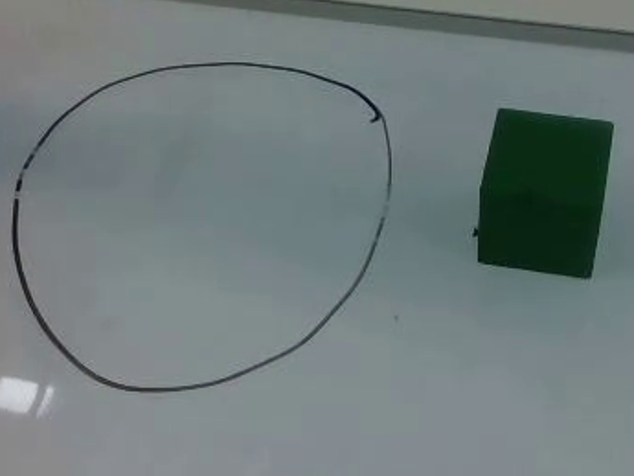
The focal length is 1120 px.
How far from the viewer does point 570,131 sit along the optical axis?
18.05 inches

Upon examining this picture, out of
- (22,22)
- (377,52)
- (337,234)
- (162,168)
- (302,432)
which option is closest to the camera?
(302,432)

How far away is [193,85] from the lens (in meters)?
0.582

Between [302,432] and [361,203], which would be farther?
[361,203]

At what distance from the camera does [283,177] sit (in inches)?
20.86

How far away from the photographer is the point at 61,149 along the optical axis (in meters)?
0.559

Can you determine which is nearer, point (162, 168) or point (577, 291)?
point (577, 291)

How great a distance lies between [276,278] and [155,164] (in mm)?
98

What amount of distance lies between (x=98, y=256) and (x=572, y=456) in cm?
22.8

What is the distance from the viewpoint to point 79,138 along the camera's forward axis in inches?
22.22

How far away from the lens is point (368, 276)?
483 mm

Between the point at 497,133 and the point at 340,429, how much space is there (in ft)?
0.454

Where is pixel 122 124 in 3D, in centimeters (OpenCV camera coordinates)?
(-9.7, -5.7, 56.8)

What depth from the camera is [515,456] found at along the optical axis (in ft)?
1.366

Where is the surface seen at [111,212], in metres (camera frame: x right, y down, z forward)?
(-0.095, -0.012, 0.526)

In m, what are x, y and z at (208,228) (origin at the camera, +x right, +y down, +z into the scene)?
(-0.049, -0.004, 0.513)

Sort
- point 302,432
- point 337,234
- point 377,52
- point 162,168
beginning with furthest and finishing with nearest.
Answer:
point 377,52 > point 162,168 > point 337,234 > point 302,432

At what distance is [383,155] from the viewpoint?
533 millimetres

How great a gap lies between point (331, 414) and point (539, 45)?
24.5 cm

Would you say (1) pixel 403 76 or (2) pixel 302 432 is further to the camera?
(1) pixel 403 76

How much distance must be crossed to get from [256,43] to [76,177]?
12.5cm

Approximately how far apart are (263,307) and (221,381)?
1.56 inches

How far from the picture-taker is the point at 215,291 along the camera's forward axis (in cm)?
48.7
